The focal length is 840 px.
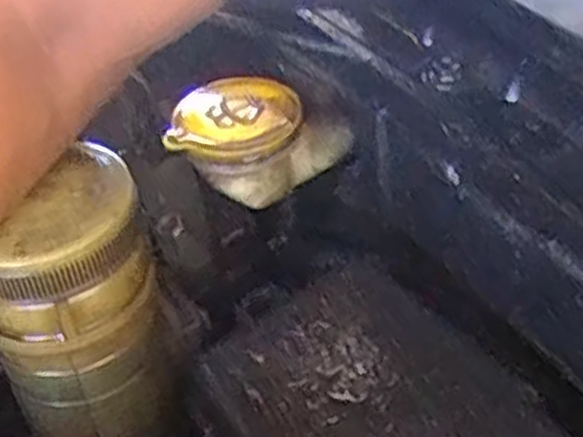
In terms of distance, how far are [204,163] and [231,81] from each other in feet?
0.166

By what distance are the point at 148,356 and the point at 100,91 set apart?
121 mm

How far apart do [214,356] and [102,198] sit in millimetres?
90

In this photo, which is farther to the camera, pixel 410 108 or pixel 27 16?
pixel 410 108

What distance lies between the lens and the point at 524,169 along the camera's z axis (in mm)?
345

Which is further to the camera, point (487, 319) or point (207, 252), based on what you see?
point (207, 252)

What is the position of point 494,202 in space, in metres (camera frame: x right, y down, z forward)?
(0.086, -0.007, 0.356)

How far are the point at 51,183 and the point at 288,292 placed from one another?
118 millimetres

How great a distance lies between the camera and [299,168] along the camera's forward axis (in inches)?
16.22

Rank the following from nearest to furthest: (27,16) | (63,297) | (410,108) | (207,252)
(27,16), (63,297), (410,108), (207,252)

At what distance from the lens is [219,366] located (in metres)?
0.375

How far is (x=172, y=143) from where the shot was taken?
376 millimetres

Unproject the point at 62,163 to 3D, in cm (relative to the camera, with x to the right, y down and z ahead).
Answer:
(-9.3, -2.2, 34.1)

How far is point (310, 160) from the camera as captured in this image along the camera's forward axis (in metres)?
0.413

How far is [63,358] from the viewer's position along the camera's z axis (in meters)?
0.346

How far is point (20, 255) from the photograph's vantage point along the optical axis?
31.2cm

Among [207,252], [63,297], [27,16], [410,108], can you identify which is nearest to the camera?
[27,16]

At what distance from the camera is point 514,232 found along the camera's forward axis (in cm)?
34.9

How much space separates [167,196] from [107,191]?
0.344 ft

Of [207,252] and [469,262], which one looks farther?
[207,252]

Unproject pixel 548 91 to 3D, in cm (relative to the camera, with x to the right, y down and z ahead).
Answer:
(10.5, -5.2, 34.1)

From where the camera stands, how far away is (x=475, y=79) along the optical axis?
1.158ft
